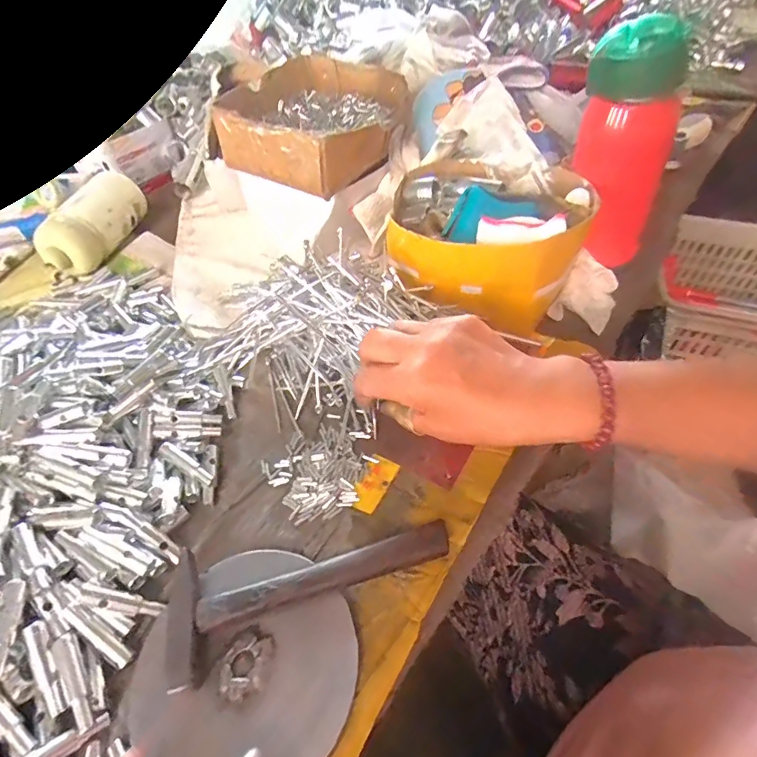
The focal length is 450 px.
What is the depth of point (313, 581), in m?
0.279
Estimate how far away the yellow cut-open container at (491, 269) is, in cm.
44.2
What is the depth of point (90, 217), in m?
0.517
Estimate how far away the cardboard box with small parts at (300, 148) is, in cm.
49.7
